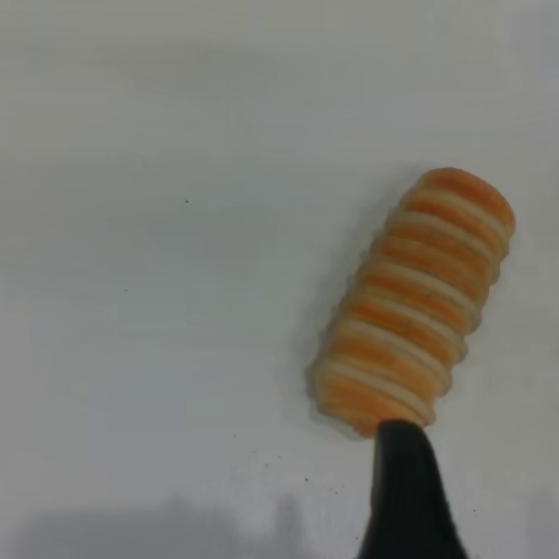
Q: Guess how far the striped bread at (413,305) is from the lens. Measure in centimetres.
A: 31.0 centimetres
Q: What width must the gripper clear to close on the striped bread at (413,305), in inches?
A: 2.1 inches
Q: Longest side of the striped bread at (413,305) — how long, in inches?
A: 4.6 inches
